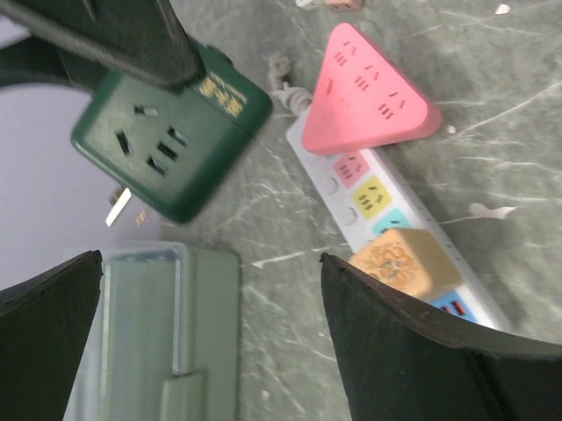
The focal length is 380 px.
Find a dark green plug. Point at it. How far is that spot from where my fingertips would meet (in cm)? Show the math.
Where the fingertips would meet: pixel (210, 257), depth: about 14.9 cm
Dark green plug: pixel (165, 139), depth: about 13.1 cm
Ahead = object depth - fingertip depth = 13.1 - 14.9 = -1.8 cm
Right of the fingertips: about -1.5 cm
Down from the fingertips: about -4.3 cm
Total distance = sqrt(ahead^2 + right^2 + down^2) = sqrt((-1.8)^2 + (-1.5)^2 + (-4.3)^2) = 4.9 cm
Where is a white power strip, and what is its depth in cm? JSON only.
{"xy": [343, 174], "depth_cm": 41.0}
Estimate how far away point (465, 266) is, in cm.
32.6
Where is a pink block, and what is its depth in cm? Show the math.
Position in the image: (372, 111)
Edge pixels: (314, 153), (396, 68)
Apparent size = sqrt((396 - 314)^2 + (153 - 68)^2) = 118 px
Actual size: about 11.0 cm
Distance = focal length * actual size / apparent size = 380 * 11.0 / 118 = 35.4 cm
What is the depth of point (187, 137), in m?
0.130
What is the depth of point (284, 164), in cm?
52.3
